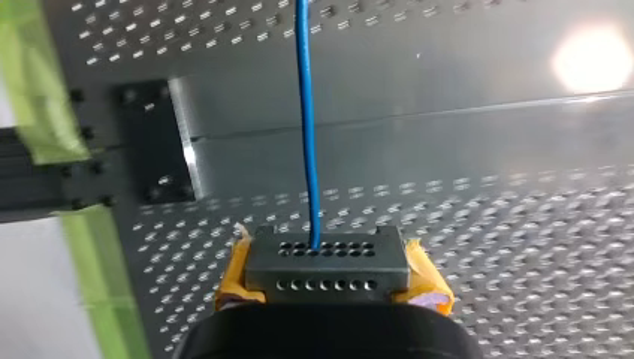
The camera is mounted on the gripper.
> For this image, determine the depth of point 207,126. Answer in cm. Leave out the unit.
35.5
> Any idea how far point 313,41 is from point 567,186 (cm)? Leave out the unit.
21.2
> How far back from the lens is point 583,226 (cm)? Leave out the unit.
33.5
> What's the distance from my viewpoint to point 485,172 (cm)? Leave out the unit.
33.5
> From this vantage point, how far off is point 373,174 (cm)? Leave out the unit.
34.7
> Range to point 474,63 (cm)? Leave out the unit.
31.5
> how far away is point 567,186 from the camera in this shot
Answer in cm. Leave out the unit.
32.9
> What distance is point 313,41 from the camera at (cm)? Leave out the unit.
32.6
